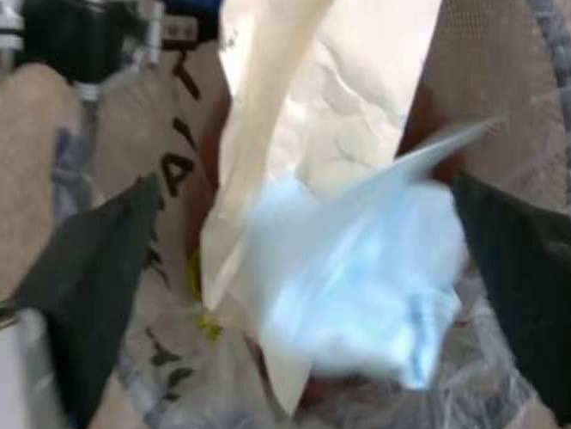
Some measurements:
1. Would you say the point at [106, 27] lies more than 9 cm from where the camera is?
Yep.
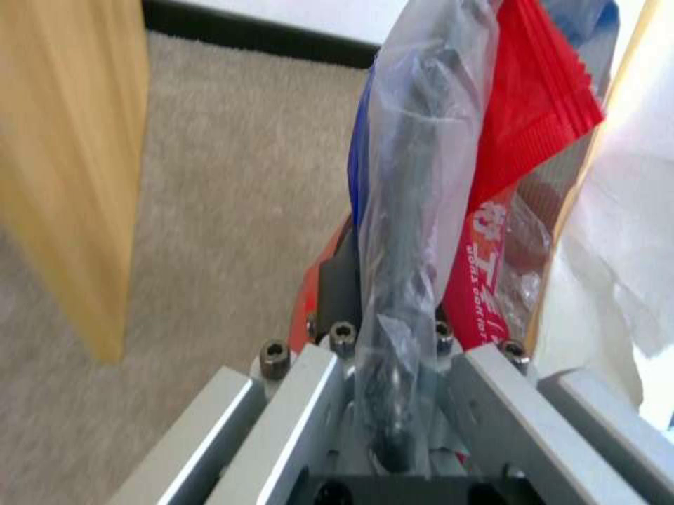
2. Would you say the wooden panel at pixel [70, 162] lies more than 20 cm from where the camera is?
Yep.
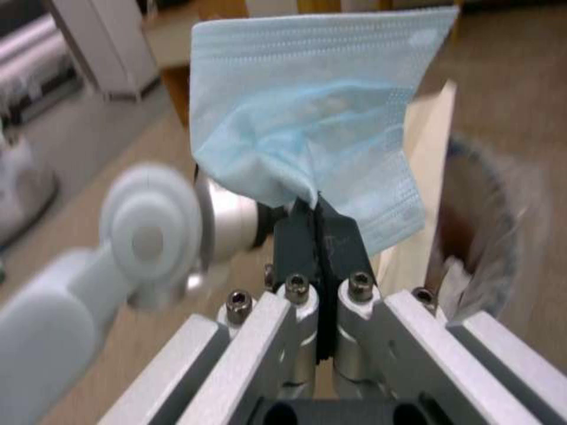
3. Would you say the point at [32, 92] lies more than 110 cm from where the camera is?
Yep.
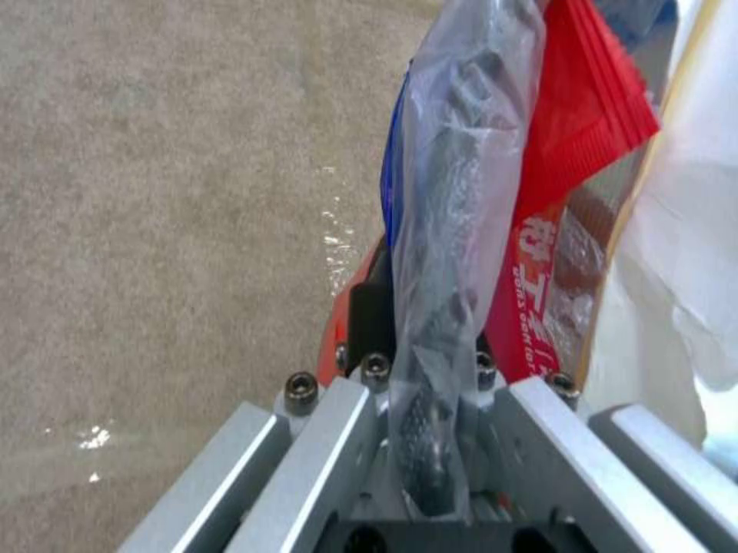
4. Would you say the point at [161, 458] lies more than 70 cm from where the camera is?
Nope.
